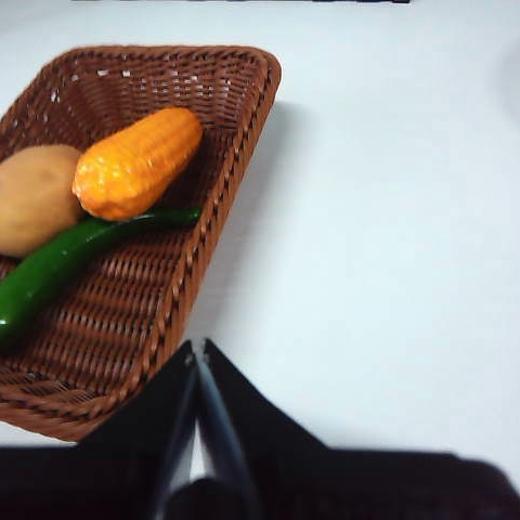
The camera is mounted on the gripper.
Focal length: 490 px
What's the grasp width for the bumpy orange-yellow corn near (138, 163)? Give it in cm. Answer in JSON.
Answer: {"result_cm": 4.8}
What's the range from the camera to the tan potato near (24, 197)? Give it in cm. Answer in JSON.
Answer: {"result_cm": 29.8}
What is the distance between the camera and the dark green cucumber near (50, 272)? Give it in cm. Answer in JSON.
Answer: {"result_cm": 29.2}
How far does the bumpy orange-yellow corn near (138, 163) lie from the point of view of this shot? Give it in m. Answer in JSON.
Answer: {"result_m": 0.286}
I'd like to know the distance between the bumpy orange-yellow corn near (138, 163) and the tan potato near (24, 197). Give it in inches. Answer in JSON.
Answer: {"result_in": 2.9}
